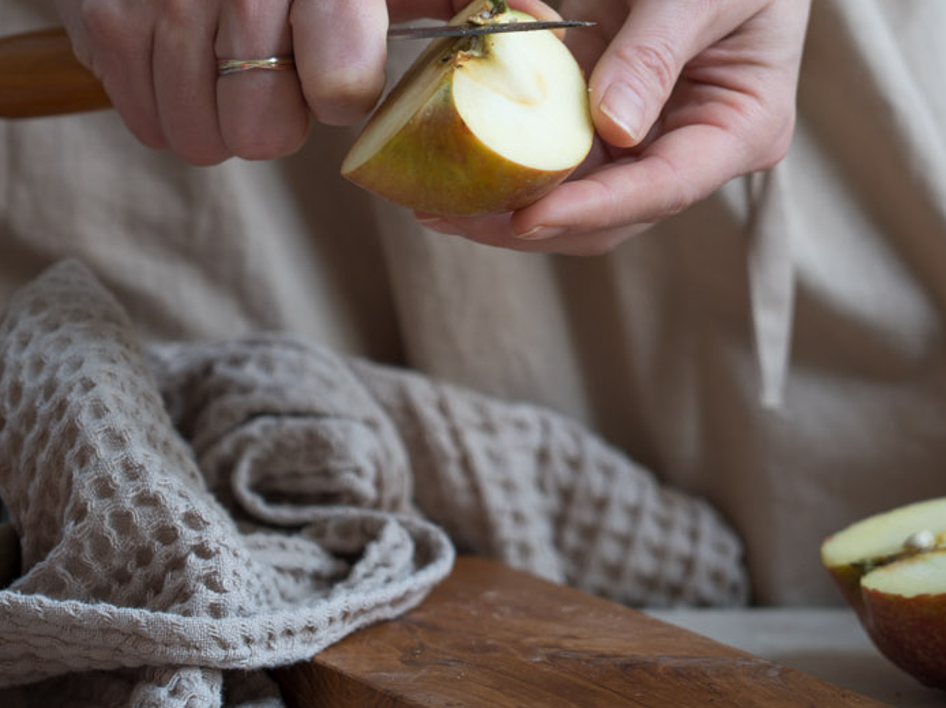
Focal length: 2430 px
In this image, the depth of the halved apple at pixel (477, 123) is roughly 68.0 centimetres.
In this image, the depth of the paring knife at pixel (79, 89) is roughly 74.5 centimetres.
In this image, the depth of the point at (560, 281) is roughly 89.2 centimetres.
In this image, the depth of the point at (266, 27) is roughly 69.3 centimetres.
